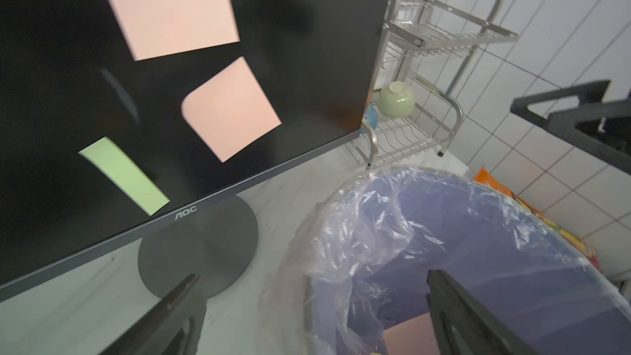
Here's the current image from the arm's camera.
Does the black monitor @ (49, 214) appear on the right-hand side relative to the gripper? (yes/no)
no

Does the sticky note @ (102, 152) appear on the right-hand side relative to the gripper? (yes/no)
no

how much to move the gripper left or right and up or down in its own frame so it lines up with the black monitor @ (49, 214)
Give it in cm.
left: 20.5 / down: 4.2

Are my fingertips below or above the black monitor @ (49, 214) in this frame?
below

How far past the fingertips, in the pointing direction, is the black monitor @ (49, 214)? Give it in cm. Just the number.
8.3

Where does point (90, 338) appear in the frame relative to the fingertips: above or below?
below

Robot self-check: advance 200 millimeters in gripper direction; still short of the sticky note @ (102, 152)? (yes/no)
no

